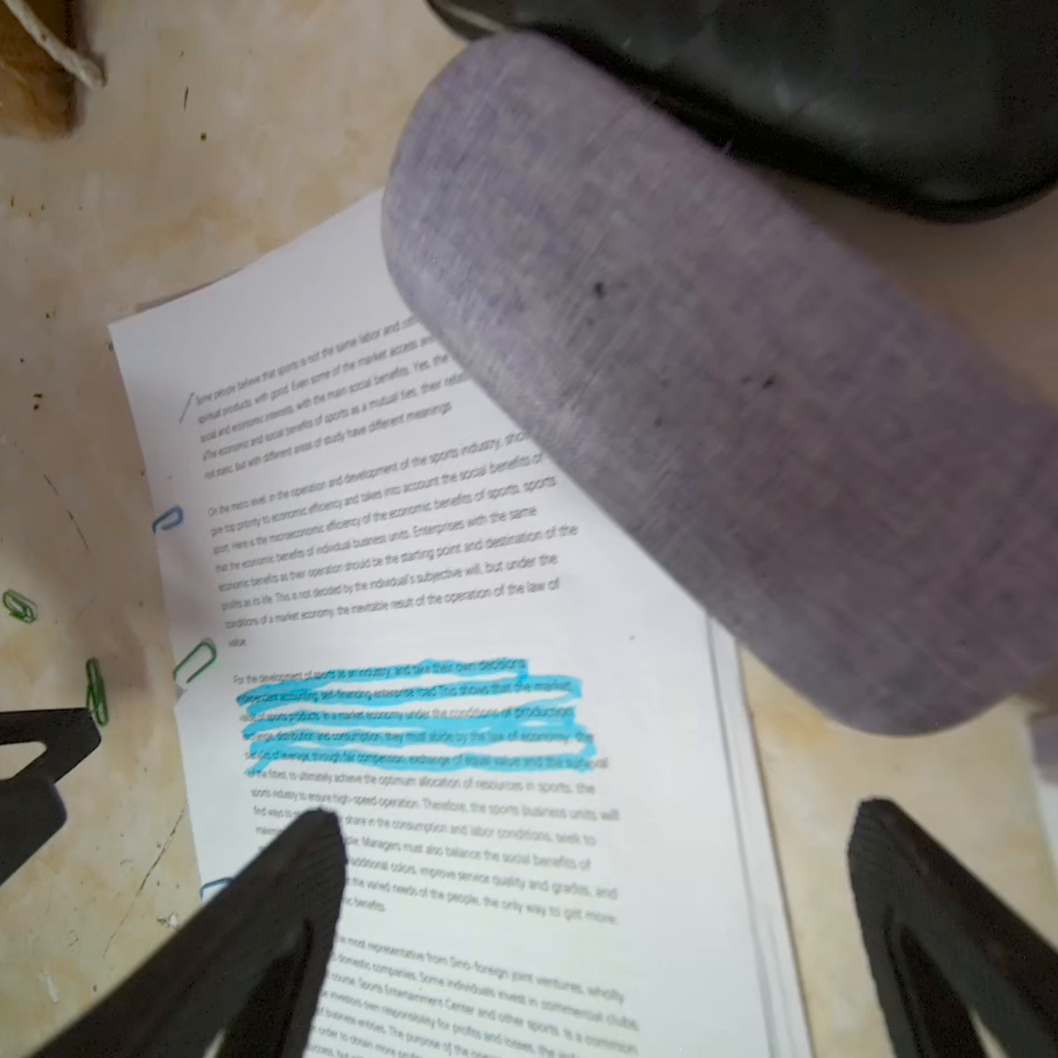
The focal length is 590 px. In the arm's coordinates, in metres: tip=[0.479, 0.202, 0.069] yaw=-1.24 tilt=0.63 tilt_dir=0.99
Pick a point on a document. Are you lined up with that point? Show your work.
Document: pixel (469, 677)
Spot straight below the gripper: (689, 743)
Gap right in the image: about -0.067 m
Gap up in the image: about 0.008 m
Image right, in the arm's axes = (cos(yaw), sin(yaw)) = (cos(-1.24), sin(-1.24)) = (0.325, -0.946)
Image up, in the arm's axes = (-sin(yaw), cos(yaw)) = (0.946, 0.325)
Move = gap right * image right + gap up * image up = -0.067 * (0.325, -0.946) + 0.008 * (0.946, 0.325) = (-0.014, 0.066) m
New position = tip + move = (0.479, 0.202) + (-0.014, 0.066) = (0.465, 0.268) m
Length of the move = sqrt((-0.014)^2 + 0.066^2) = 0.067 m
Lined up (within 0.02 m)? 0.067 >= 0.02, so no
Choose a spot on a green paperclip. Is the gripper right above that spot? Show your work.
Green paperclip: pixel (93, 670)
Spot straight below the gripper: (689, 743)
Gap right in the image: about -0.271 m
Gap up in the image: about -0.010 m (measured parallel to the ground, though from here the point appears above the landing spot)
Image right, in the arm's axes = (cos(yaw), sin(yaw)) = (cos(-1.24), sin(-1.24)) = (0.325, -0.946)
Image up, in the arm's axes = (-sin(yaw), cos(yaw)) = (0.946, 0.325)
Move = gap right * image right + gap up * image up = -0.271 * (0.325, -0.946) + (-0.010) * (0.946, 0.325) = (-0.098, 0.253) m
New position = tip + move = (0.479, 0.202) + (-0.098, 0.253) = (0.381, 0.455) m
Length of the move = sqrt((-0.098)^2 + 0.253^2) = 0.271 m
Lined up (within 0.02 m)? 0.271 >= 0.02, so no
